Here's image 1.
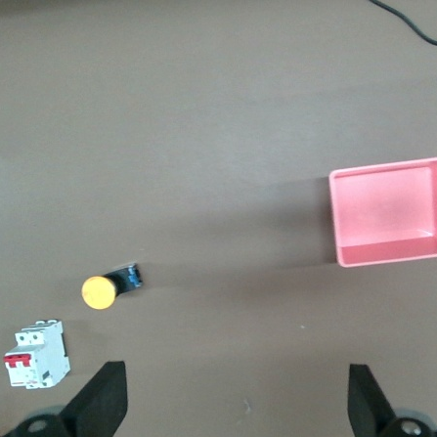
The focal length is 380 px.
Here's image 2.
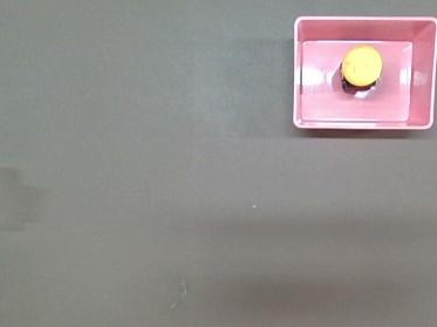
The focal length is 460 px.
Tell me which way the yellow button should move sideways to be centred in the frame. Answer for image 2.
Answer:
left
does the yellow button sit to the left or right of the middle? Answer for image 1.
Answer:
left
